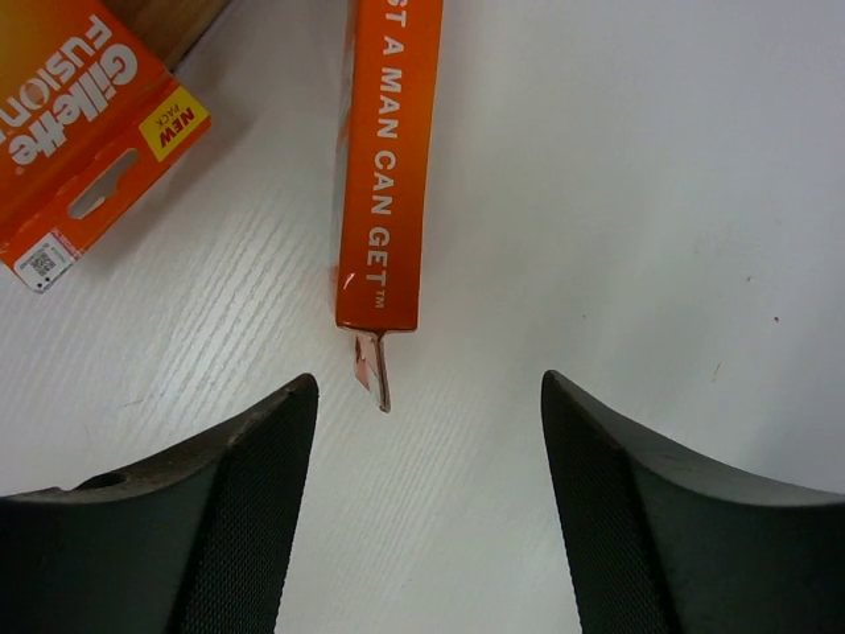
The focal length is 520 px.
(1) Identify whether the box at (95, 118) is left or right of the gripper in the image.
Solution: From what I can see, left.
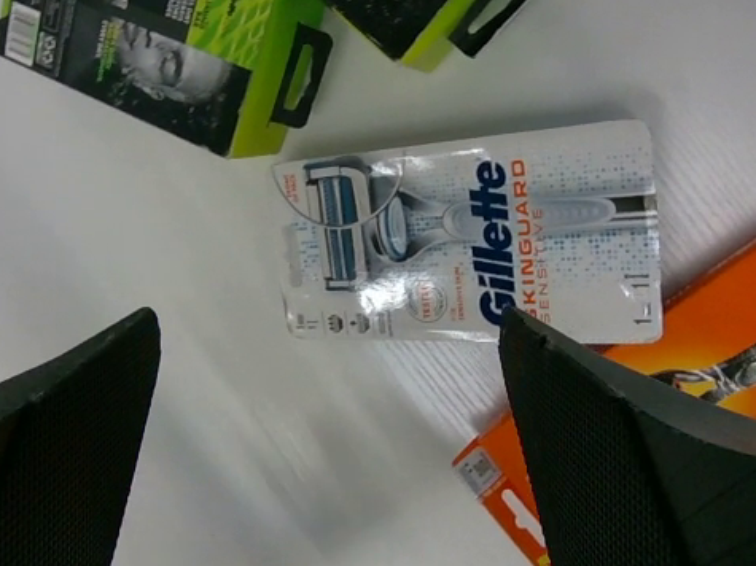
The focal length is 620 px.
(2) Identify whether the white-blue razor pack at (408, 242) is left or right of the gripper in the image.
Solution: From what I can see, right.
